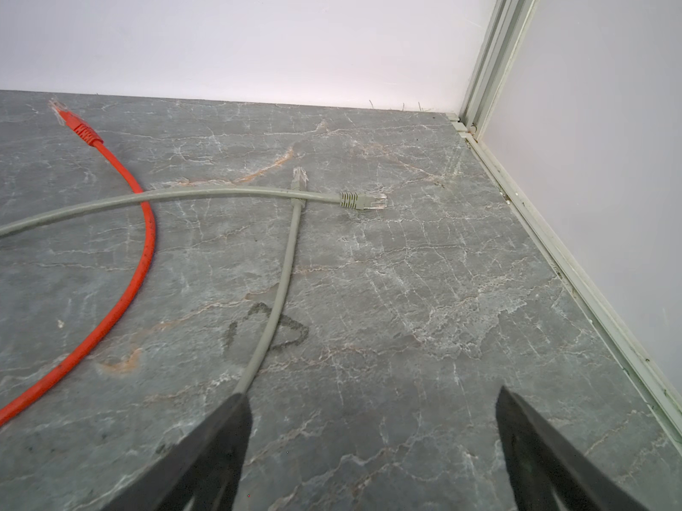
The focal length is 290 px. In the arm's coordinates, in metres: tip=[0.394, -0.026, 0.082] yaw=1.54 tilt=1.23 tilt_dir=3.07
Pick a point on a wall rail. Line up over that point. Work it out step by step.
Wall rail: at (581, 274)
Spot straight below the gripper: (356, 454)
Offset right in the image ≈ 0.195 m
Offset up in the image ≈ 0.127 m
Image right, in the arm's axes = (cos(yaw), sin(yaw)) = (cos(1.54), sin(1.54)) = (0.031, 1.000)
Image up, in the arm's axes = (-sin(yaw), cos(yaw)) = (-1.000, 0.031)
Move = offset right · image right + offset up · image up = 0.195 · (0.031, 1.000) + 0.127 · (-1.000, 0.031) = (-0.121, 0.199) m
Goal = tip + move = (0.394, -0.026) + (-0.121, 0.199) = (0.273, 0.173) m
Distance to move = √((-0.121)² + 0.199²) = 0.233 m
Lined up already (within 0.02 m)? 0.233 ≥ 0.02, so no
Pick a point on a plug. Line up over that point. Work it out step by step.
Plug: at (69, 118)
Spot straight below the gripper: (356, 454)
Offset right in the image ≈ -0.246 m
Offset up in the image ≈ 0.208 m
Image right, in the arm's axes = (cos(yaw), sin(yaw)) = (cos(1.54), sin(1.54)) = (0.031, 1.000)
Image up, in the arm's axes = (-sin(yaw), cos(yaw)) = (-1.000, 0.031)
Move = offset right · image right + offset up · image up = -0.246 · (0.031, 1.000) + 0.208 · (-1.000, 0.031) = (-0.216, -0.240) m
Goal = tip + move = (0.394, -0.026) + (-0.216, -0.240) = (0.178, -0.266) m
Distance to move = √((-0.216)² + (-0.240)²) = 0.323 m
Lined up already (within 0.02 m)? 0.323 ≥ 0.02, so no
